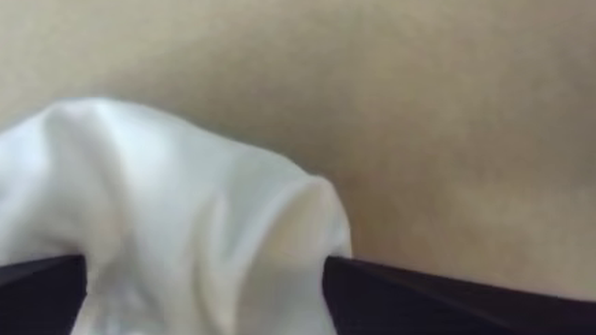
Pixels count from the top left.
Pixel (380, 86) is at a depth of 16 cm.
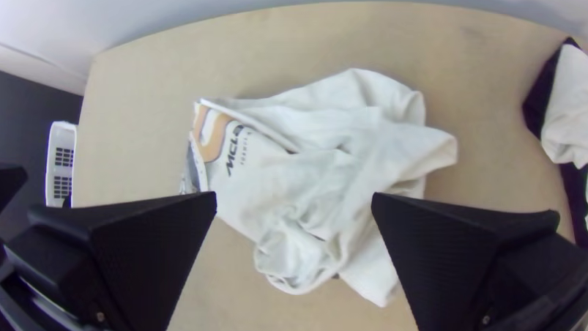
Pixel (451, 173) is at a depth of 24 cm.
